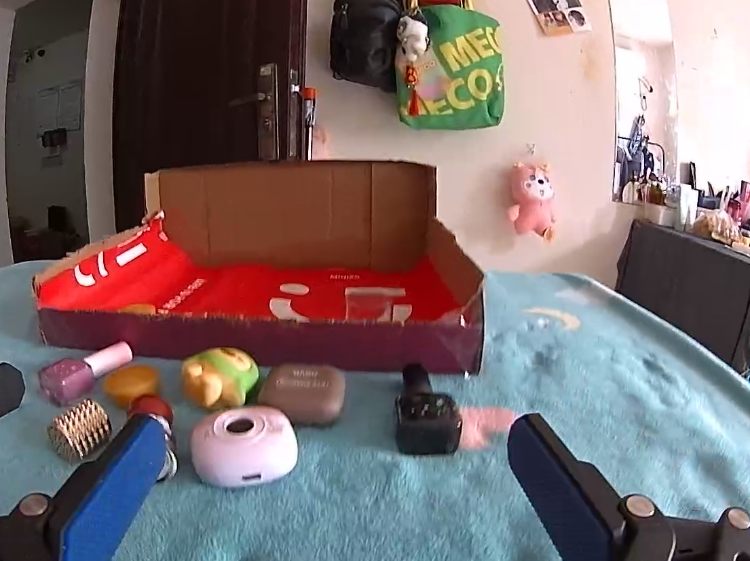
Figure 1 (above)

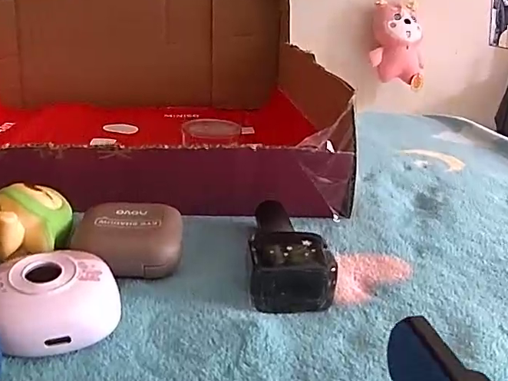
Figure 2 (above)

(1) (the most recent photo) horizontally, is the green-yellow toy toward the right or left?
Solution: left
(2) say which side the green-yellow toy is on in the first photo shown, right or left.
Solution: left
